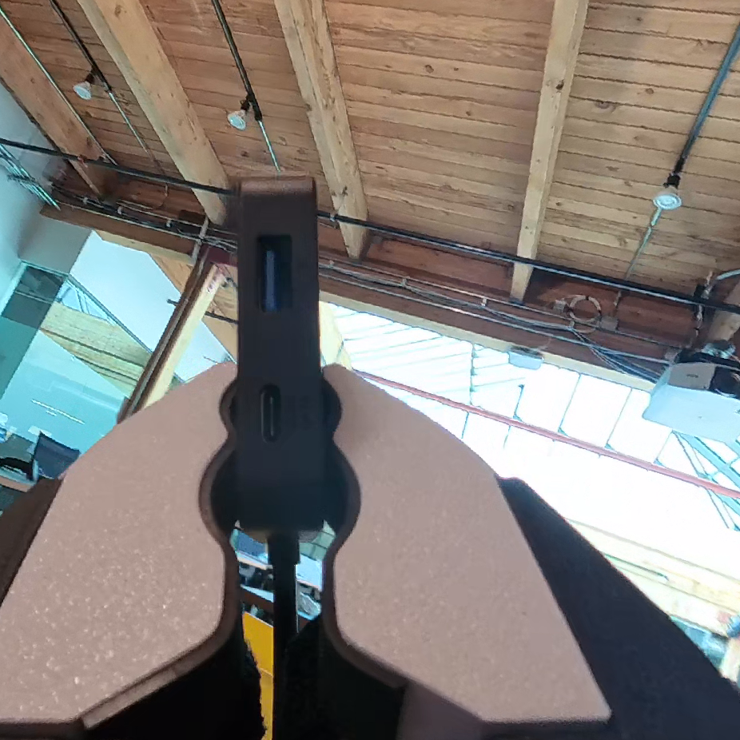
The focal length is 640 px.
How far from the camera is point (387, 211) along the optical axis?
4833mm

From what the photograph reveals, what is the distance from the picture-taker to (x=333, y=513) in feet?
0.339

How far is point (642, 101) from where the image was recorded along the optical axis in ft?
10.820

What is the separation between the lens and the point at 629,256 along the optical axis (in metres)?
4.383

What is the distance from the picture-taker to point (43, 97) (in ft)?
15.644

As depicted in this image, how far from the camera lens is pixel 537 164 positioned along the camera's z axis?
3.472 metres

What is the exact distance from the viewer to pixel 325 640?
7.1cm

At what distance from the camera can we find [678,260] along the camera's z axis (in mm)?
4261

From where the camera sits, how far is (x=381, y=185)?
4561 mm
